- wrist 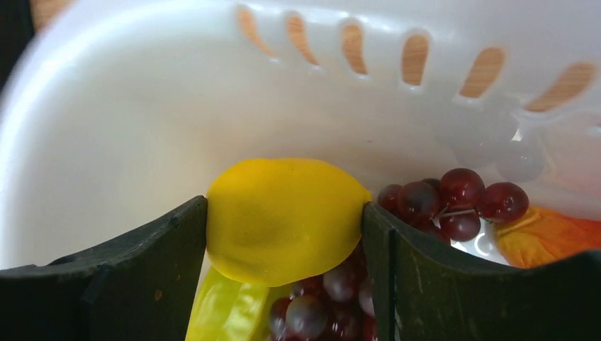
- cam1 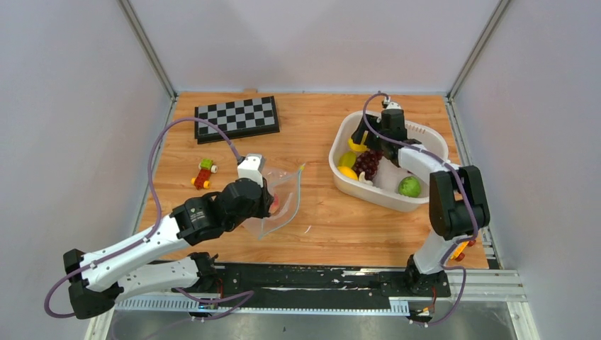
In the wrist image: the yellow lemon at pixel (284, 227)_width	0.070 metres
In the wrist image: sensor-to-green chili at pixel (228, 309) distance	0.176 metres
